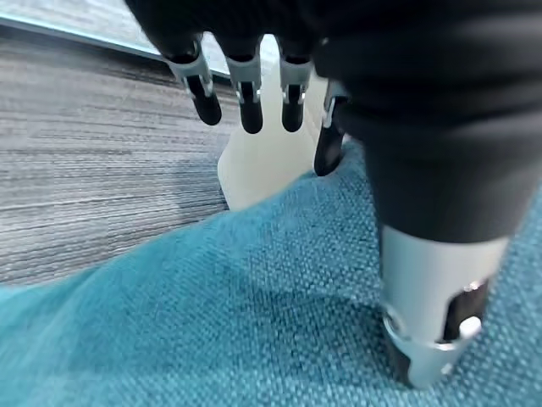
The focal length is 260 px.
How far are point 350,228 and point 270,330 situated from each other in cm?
4.8

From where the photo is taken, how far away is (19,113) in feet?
1.87

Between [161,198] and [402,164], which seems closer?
[402,164]

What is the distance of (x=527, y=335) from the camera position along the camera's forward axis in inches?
2.58

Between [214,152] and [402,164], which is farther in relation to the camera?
[214,152]

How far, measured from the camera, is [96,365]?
10.8 centimetres

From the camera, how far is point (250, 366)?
84 mm

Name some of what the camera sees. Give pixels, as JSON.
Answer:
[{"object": "teal cloth", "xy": [255, 322]}]

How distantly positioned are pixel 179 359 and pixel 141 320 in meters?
0.03

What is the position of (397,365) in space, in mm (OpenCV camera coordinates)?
(32, 39, 71)

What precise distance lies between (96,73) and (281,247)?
2.802 ft

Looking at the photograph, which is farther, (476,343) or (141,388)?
(141,388)

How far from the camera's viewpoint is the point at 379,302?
0.08 metres

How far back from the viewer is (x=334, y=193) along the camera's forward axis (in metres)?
0.12

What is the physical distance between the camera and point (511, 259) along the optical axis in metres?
0.08

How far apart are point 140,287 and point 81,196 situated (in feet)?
1.90

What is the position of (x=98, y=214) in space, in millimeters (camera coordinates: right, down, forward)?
(-390, -8, 583)

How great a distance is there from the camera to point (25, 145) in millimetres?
553
